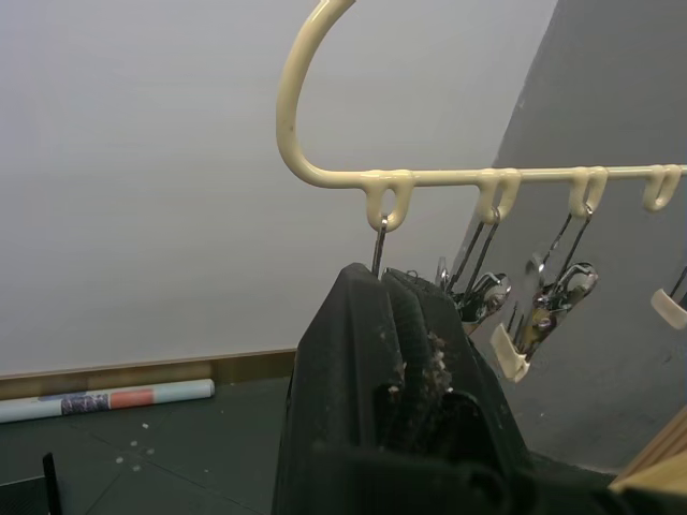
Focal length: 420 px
1. Please determine how far apart the spot at pixel x=486, y=133 and the spot at pixel x=16, y=38 are. (Unit: cm) No need to be exact. Leave out the unit.
73
2. Compute the norm of the vector from the spot at pixel x=194, y=120 to the spot at pixel x=40, y=16. (Unit: cm) No need to be exact. Leave out the unit.
20
3. need distance the spot at pixel x=510, y=423 to the spot at pixel x=291, y=132
(Unit: cm) No need to be exact. Leave out the unit.
9
4. Which of these two is further from the camera: the spot at pixel x=194, y=120, the spot at pixel x=40, y=16?
spot at pixel x=194, y=120
5. camera to the spot at pixel x=486, y=133 distance pls
(Unit: cm) No need to be exact. Leave out the unit.
80
6. Can you tell if the spot at pixel x=510, y=423 is more than 2.6 cm away from the camera?
yes
7. The spot at pixel x=195, y=123 is further than the spot at pixel x=16, y=38 by how much (cm)? No need to be exact. Leave out the unit.
12
8. please estimate depth for the spot at pixel x=291, y=132
(Unit: cm) No need to be exact. Leave out the unit.
12
